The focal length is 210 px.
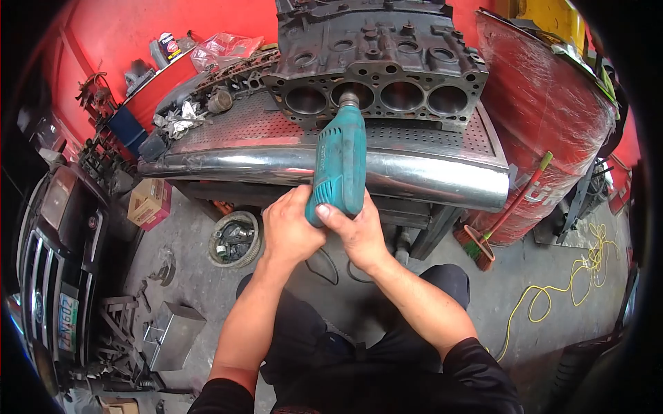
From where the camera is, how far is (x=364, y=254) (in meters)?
0.266

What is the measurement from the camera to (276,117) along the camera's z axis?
48.9 cm

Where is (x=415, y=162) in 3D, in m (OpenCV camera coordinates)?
(0.156, -0.088, 0.332)

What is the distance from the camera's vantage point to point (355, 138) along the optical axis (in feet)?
0.866

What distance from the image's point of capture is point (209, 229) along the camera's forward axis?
3.821 ft

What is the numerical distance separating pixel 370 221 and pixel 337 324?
69.0 cm

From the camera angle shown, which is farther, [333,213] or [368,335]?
[368,335]

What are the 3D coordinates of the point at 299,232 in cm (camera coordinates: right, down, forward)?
(-3.3, 2.4, 27.8)

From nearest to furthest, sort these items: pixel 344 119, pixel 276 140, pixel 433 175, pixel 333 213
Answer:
pixel 333 213 < pixel 344 119 < pixel 433 175 < pixel 276 140

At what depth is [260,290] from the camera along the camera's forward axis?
0.922 ft

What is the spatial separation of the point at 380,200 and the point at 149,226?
5.589 feet

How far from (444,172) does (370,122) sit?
18.2 cm

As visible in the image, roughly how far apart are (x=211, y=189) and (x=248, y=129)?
1.317 feet

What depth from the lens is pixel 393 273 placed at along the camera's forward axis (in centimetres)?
27.3

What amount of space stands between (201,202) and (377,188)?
0.982 meters

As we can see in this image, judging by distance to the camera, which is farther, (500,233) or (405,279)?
(500,233)

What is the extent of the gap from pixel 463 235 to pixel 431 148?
2.142ft

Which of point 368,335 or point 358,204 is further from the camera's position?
point 368,335

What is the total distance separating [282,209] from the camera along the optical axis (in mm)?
277

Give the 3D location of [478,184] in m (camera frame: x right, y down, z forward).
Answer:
(0.269, -0.052, 0.296)

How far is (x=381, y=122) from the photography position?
398 mm

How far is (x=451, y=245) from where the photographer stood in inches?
32.46

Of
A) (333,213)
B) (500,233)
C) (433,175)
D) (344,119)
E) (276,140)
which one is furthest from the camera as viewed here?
(500,233)
